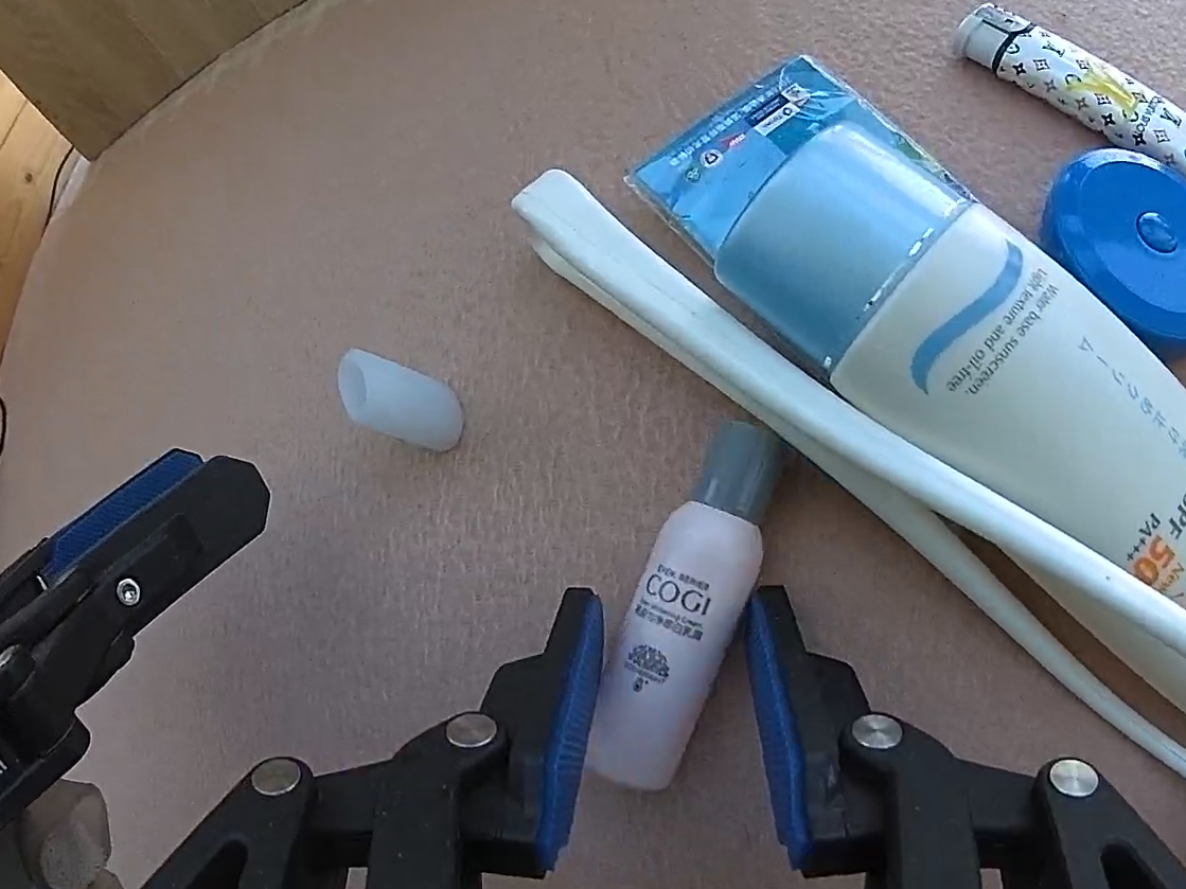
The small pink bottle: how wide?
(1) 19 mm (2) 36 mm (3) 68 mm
(1)
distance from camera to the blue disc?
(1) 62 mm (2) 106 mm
(2)
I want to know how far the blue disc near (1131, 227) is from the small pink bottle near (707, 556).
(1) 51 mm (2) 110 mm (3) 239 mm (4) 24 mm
(2)
